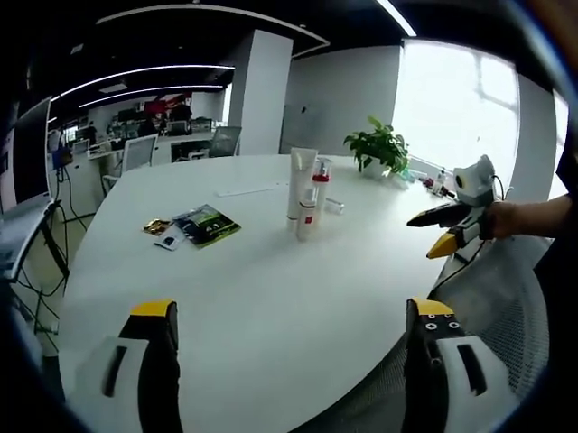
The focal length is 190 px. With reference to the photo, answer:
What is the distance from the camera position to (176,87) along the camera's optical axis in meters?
3.87

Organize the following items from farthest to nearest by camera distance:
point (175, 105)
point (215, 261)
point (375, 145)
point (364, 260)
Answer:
1. point (175, 105)
2. point (375, 145)
3. point (364, 260)
4. point (215, 261)

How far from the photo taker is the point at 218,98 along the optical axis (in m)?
4.76

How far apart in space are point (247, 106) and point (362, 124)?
5.739ft

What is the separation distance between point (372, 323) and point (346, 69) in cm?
344.0

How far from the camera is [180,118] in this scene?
3256mm

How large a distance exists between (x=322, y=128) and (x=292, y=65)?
6.345 feet

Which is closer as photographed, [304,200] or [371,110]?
[304,200]

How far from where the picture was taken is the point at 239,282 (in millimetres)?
283

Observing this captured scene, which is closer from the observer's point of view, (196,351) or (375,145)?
(196,351)

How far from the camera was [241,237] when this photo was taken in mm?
391

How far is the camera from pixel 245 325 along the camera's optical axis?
0.22 meters

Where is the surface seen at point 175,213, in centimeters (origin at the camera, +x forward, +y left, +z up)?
(43.8, 31.0, 0.7)

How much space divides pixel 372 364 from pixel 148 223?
0.54m

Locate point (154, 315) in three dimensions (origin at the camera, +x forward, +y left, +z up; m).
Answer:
(0.070, 0.072, -0.052)

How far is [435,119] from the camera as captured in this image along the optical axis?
163.8 cm

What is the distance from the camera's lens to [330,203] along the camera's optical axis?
0.55m
